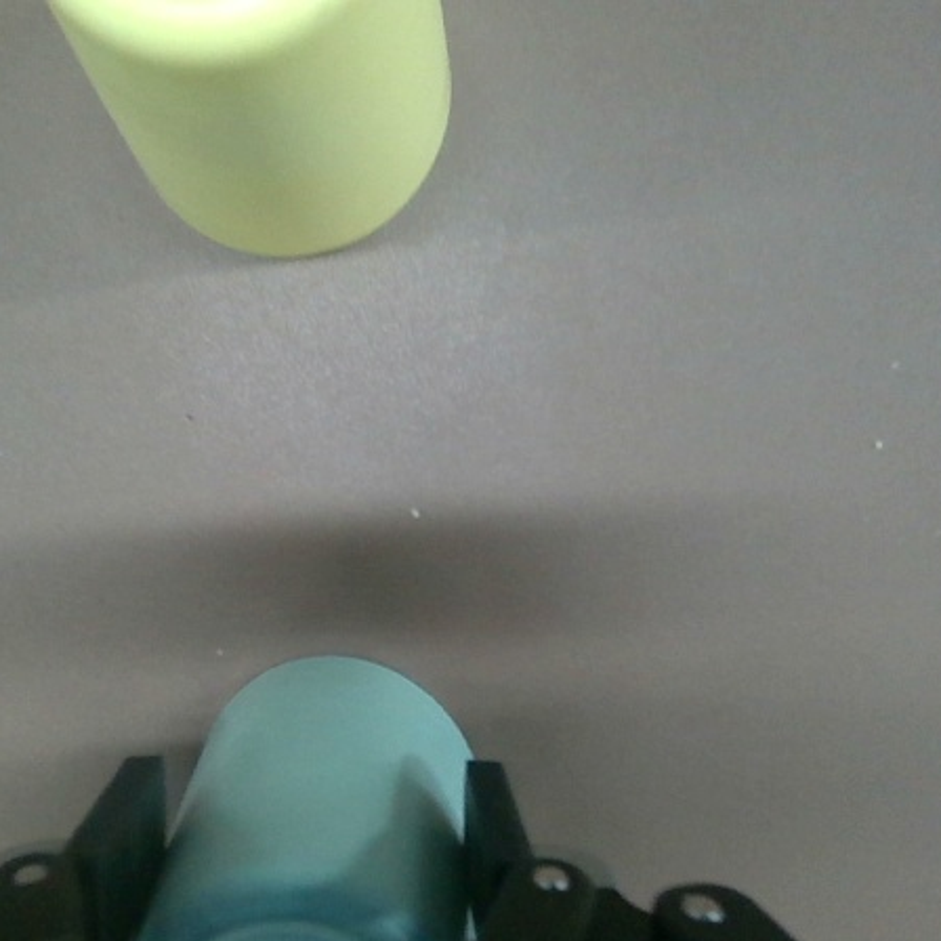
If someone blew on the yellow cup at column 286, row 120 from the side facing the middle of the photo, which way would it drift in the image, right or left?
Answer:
left
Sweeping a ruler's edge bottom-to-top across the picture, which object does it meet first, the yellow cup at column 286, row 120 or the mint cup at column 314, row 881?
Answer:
the mint cup
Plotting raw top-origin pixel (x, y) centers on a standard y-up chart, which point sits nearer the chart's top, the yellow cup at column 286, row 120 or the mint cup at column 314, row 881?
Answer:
the mint cup
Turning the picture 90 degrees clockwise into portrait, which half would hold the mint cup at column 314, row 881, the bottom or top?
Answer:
top
